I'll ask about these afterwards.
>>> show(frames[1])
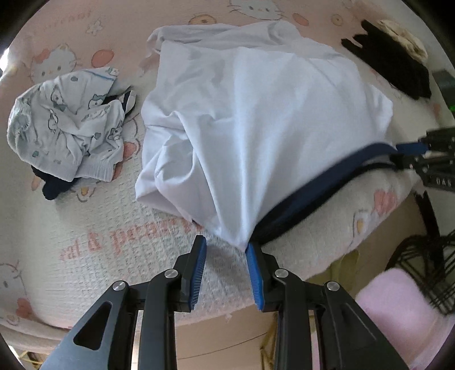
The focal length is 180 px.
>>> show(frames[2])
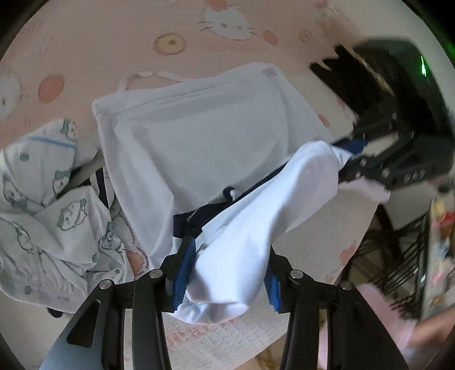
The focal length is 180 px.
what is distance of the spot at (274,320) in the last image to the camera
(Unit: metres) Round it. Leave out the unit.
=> 0.18
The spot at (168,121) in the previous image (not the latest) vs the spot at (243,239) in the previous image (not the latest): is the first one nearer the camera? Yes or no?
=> no
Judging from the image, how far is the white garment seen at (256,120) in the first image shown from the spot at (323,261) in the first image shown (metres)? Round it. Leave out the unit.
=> 0.12
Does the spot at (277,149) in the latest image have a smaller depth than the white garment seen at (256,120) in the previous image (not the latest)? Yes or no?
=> no
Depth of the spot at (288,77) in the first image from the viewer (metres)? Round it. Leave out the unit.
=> 0.13
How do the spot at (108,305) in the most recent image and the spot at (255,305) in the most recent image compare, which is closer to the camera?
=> spot at (108,305) in the most recent image
